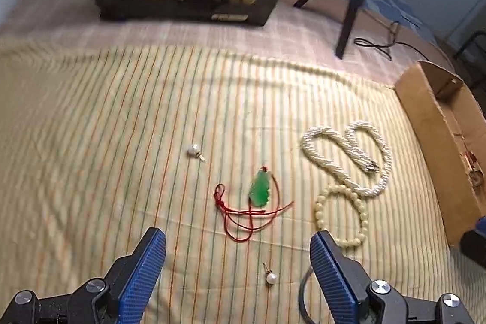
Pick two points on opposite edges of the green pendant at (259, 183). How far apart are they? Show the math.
Physical size ≈ 3.3 cm
Edges: (258, 207), (260, 169)
Size in the image = √((260 - 258)² + (207 - 169)²) = 38 px
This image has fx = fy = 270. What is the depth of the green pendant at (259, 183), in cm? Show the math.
Depth = focal length × physical size / size in the image = 270 × 3.3 / 38 = 23.4 cm
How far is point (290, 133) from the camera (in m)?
0.261
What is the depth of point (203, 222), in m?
0.206
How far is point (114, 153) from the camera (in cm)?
21.2
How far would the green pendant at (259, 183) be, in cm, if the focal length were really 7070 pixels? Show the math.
Depth = focal length × physical size / size in the image = 7070 × 3.3 / 38 = 614.0 cm
